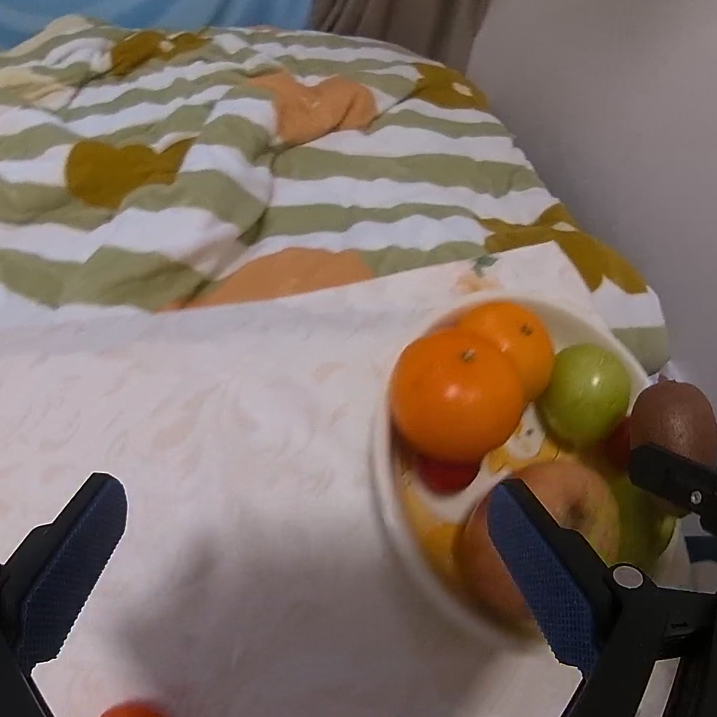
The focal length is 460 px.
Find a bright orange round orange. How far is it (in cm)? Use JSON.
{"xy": [457, 398], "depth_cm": 16.4}
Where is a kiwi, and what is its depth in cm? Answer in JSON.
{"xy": [673, 418], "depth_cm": 14.3}
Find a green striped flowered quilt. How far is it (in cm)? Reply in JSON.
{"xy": [92, 169], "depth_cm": 51.0}
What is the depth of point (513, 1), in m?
0.780
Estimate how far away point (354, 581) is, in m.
0.188
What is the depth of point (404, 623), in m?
0.179
